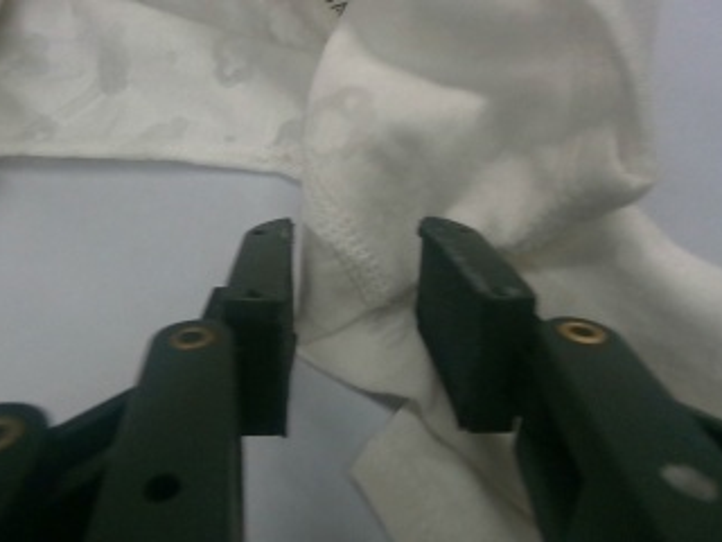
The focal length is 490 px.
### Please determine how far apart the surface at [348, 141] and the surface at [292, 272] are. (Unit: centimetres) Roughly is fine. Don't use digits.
three centimetres

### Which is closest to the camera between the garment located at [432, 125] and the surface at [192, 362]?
the surface at [192, 362]

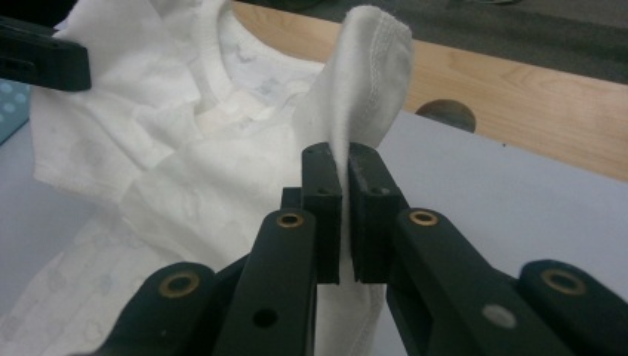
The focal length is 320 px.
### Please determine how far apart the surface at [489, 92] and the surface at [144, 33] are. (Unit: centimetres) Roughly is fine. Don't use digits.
twenty-six centimetres

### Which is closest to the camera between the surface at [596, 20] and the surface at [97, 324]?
the surface at [97, 324]

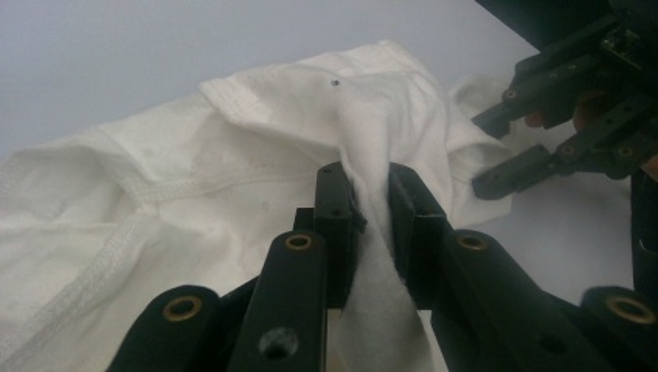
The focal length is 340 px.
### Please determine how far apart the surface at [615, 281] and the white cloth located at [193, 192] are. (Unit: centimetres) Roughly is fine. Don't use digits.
thirty centimetres

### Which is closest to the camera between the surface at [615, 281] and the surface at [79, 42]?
the surface at [79, 42]

